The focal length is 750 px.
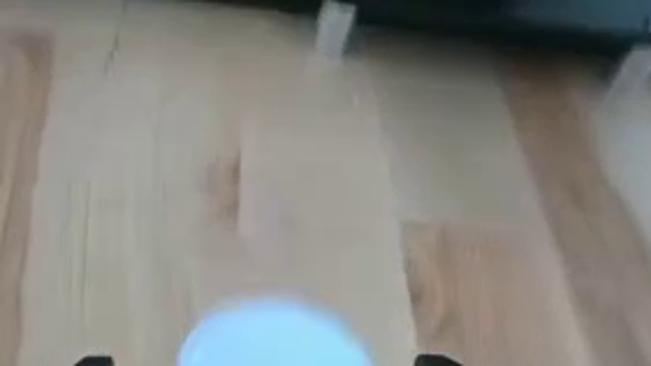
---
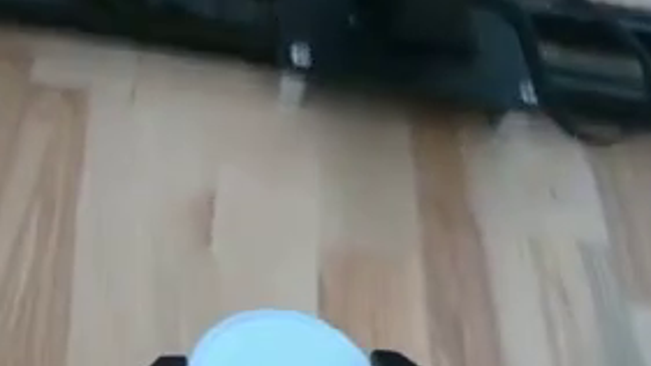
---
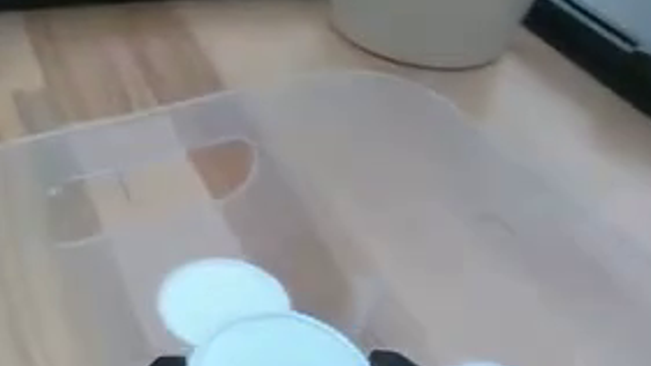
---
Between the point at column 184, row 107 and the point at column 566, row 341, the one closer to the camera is the point at column 566, row 341.
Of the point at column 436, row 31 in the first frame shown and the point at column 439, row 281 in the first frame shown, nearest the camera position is the point at column 439, row 281 in the first frame shown.
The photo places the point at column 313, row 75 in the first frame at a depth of 25.6 cm.
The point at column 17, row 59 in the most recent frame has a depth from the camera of 33.0 cm.
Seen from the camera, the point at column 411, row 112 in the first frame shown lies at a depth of 25.3 cm.
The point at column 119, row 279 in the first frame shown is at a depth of 17.5 cm.
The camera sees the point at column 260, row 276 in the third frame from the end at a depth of 18.7 cm.
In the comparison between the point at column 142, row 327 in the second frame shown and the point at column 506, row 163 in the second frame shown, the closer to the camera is the point at column 142, row 327 in the second frame shown.
